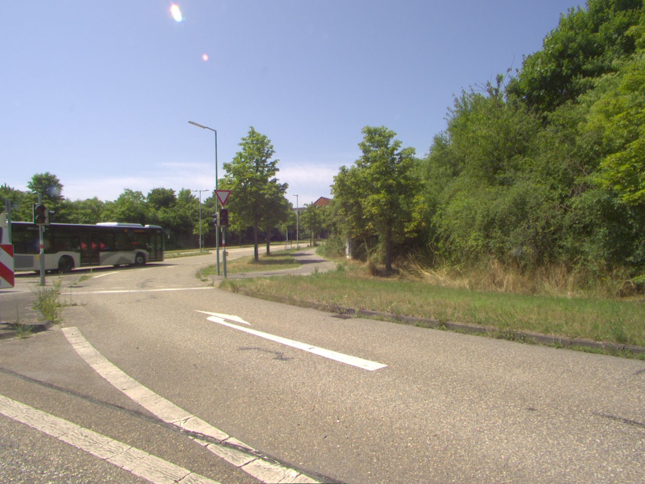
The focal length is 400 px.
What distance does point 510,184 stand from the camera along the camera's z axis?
1620 cm

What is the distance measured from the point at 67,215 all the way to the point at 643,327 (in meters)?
59.3

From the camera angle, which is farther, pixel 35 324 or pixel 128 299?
pixel 128 299

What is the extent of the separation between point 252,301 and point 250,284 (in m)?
2.82

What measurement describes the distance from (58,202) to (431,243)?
53.0 m

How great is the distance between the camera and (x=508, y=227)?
13.5 m

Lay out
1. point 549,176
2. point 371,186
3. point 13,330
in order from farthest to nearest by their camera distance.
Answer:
point 371,186 > point 549,176 > point 13,330

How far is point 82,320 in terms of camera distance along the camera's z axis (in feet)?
25.5

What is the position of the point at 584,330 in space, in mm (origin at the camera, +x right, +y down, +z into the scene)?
(4095, 1331, 6432)

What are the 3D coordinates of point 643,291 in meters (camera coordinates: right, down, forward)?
(8.78, 1.30, 11.38)

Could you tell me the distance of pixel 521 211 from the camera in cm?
1342

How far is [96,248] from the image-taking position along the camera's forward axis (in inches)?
993

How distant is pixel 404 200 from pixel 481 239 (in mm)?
3637

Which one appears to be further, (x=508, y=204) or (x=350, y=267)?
(x=350, y=267)

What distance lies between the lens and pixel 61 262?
22.5 m

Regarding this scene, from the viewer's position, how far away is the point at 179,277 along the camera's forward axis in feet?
64.3

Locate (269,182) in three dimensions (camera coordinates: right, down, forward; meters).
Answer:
(-3.91, -4.23, 28.95)

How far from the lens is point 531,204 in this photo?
43.5 ft

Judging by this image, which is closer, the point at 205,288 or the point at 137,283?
the point at 205,288

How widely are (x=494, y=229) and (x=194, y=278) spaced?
42.8 feet

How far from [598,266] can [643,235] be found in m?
1.37

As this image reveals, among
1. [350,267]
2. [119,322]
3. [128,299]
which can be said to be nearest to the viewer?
[119,322]

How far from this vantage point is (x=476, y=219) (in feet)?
52.7
